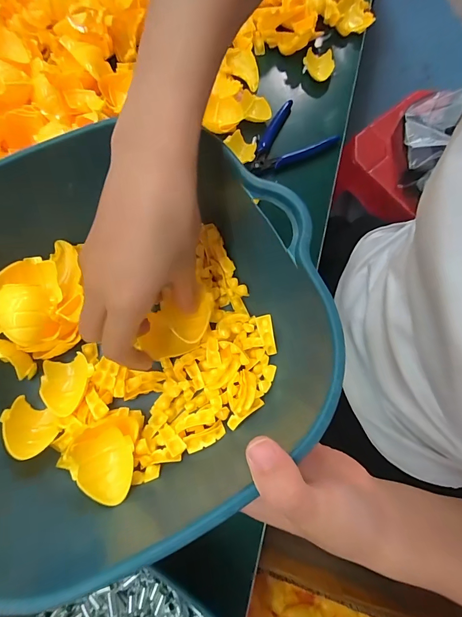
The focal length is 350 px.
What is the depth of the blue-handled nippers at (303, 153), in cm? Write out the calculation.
Edges: (292, 103), (246, 165)
True size ≈ 9.3 cm
Size in pixels = √((292 - 246)² + (165 - 103)²) = 77 px
Depth = focal length · true size / size in pixels = 350 · 9.3 / 77 = 42.3 cm
